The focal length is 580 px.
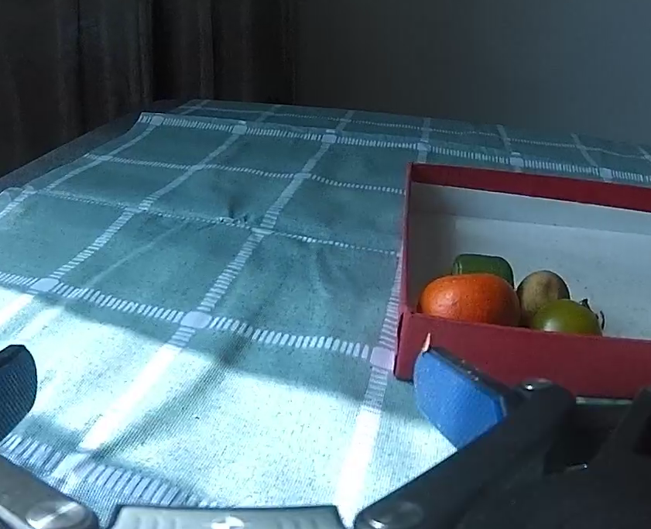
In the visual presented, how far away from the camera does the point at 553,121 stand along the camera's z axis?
3.863ft

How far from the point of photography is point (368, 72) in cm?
130.0

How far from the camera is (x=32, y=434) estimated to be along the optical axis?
19.2 centimetres

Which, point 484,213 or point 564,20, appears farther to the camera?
point 564,20

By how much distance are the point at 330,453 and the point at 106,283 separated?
0.538 ft

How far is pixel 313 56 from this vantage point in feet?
4.366

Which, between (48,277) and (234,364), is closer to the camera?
(234,364)

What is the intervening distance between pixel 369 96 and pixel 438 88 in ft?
0.558

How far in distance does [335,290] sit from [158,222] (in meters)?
0.134

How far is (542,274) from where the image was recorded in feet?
0.896

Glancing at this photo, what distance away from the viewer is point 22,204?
0.378m

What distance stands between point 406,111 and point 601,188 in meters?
0.965

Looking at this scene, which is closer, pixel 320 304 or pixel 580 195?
pixel 320 304

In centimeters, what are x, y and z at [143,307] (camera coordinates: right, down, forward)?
(-9.1, 2.3, 28.2)

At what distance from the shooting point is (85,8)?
0.765 meters

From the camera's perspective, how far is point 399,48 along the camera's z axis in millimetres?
1245

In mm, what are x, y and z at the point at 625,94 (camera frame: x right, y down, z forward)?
(655, -339, 1080)

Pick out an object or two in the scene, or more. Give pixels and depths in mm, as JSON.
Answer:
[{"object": "tray", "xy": [628, 361], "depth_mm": 221}]
